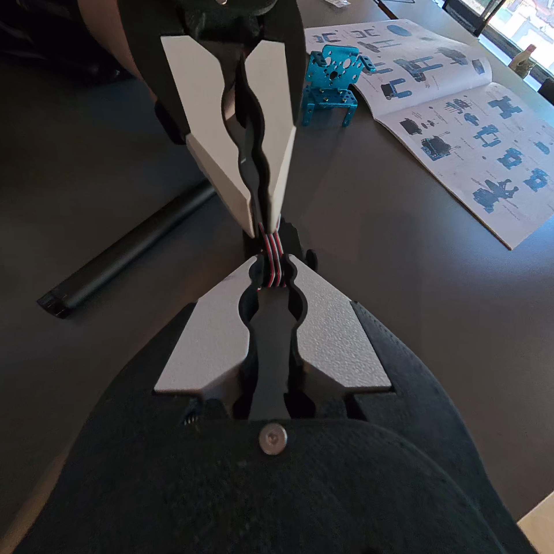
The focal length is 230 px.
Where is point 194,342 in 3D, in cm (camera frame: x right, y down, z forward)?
(-2.8, 2.2, 7.8)

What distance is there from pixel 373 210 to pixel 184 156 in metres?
0.183

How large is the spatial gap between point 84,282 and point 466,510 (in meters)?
0.183

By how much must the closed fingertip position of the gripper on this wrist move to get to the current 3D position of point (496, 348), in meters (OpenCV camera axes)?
(0.175, 0.070, 0.031)

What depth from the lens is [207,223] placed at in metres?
0.187

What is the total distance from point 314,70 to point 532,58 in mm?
3879

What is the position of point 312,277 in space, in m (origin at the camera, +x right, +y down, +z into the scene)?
(0.017, 0.000, 0.111)

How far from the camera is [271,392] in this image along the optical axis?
0.475 ft

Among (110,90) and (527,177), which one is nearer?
(110,90)

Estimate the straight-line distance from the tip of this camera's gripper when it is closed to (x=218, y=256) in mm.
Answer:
50

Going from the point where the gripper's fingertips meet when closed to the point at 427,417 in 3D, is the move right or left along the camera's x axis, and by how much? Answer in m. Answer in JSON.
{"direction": "right", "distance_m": 0.039}

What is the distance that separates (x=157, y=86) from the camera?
0.362ft

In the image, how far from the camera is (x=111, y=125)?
0.696 feet

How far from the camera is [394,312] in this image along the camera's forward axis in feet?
0.597

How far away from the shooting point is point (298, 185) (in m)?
0.220

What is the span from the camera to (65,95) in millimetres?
217

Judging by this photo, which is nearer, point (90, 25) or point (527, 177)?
point (90, 25)

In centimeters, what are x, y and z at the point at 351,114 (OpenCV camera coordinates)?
(8.3, -17.9, 25.7)

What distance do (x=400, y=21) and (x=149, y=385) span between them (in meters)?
0.666

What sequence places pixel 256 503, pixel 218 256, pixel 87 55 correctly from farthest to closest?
pixel 87 55 → pixel 218 256 → pixel 256 503

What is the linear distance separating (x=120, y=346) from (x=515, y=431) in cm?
26.8

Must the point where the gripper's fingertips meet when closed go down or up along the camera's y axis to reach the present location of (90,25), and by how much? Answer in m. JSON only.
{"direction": "up", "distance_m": 0.180}

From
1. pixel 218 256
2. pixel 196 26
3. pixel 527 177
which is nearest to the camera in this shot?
pixel 196 26

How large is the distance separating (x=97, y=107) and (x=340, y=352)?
0.982ft

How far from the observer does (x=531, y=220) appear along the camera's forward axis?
25.5cm

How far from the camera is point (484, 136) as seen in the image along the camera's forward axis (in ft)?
1.015

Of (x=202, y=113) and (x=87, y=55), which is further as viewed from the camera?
(x=87, y=55)
